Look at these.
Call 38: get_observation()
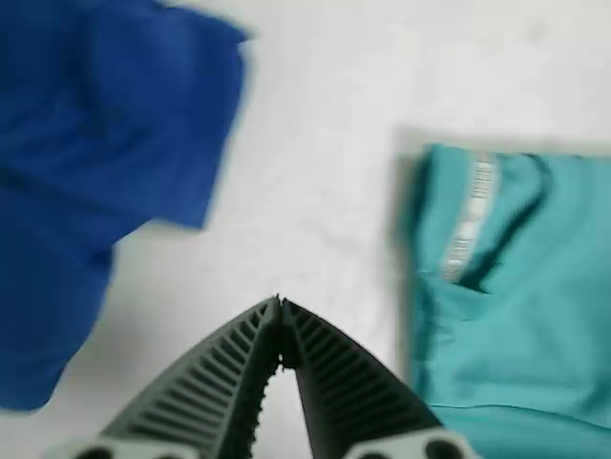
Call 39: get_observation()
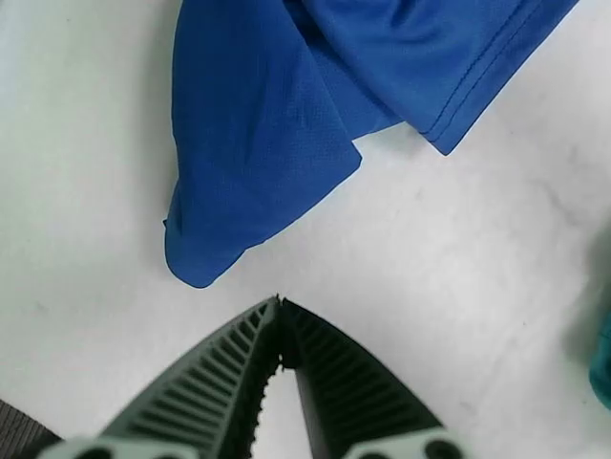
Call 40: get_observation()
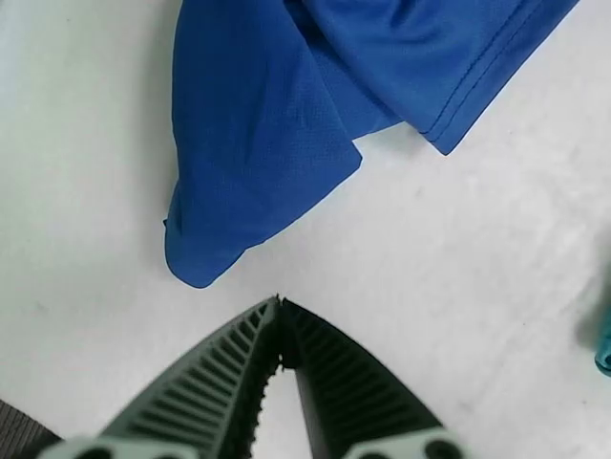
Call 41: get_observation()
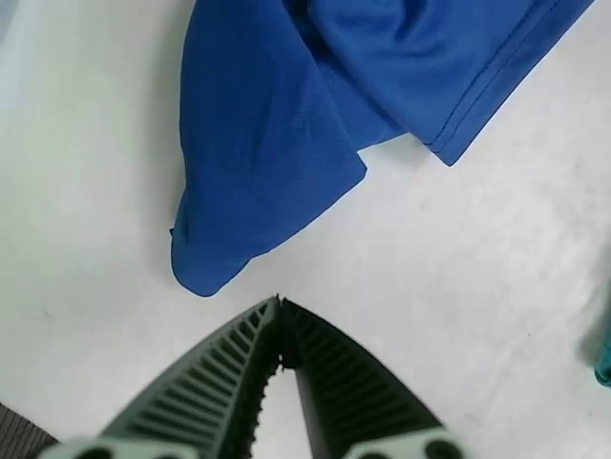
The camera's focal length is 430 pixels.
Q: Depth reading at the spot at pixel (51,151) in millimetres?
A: The camera sees the spot at pixel (51,151) at a depth of 257 mm.
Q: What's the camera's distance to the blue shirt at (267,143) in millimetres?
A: The picture puts the blue shirt at (267,143) at a depth of 186 mm.
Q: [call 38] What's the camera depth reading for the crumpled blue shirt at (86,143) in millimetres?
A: The range from the camera to the crumpled blue shirt at (86,143) is 192 mm.
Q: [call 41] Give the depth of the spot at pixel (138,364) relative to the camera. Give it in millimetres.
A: Looking through the camera, the spot at pixel (138,364) is about 262 mm away.
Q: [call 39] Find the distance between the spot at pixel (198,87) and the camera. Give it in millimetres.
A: The spot at pixel (198,87) has a depth from the camera of 190 mm.
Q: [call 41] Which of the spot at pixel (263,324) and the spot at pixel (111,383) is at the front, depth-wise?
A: Between the spot at pixel (263,324) and the spot at pixel (111,383), the one closer to the camera is the spot at pixel (263,324).
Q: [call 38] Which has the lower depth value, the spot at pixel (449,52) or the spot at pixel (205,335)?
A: Looking at the spot at pixel (449,52) and the spot at pixel (205,335), the camera sits closer to the spot at pixel (449,52).
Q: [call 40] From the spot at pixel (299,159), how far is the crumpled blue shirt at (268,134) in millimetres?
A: From the spot at pixel (299,159) to the crumpled blue shirt at (268,134) it is 17 mm.
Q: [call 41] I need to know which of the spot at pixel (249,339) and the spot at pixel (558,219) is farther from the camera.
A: Comparing how far the spot at pixel (249,339) and the spot at pixel (558,219) are from the camera, the farther is the spot at pixel (558,219).
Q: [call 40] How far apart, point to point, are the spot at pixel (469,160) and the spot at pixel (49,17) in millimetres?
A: The straight-line distance between the spot at pixel (469,160) and the spot at pixel (49,17) is 245 mm.
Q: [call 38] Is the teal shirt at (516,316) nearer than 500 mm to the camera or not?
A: Yes.
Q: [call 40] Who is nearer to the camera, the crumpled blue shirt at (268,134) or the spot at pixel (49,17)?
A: Between the crumpled blue shirt at (268,134) and the spot at pixel (49,17), the one closer to the camera is the crumpled blue shirt at (268,134).
